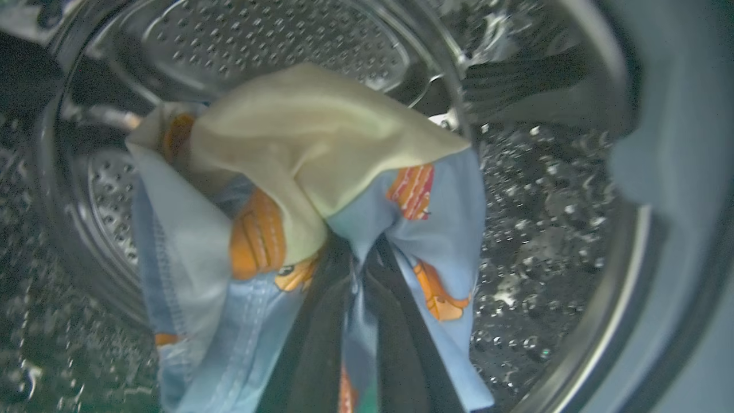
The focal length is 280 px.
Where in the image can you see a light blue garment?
(436,229)

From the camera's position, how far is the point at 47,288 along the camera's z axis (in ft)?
0.78

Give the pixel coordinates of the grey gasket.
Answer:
[659,144]
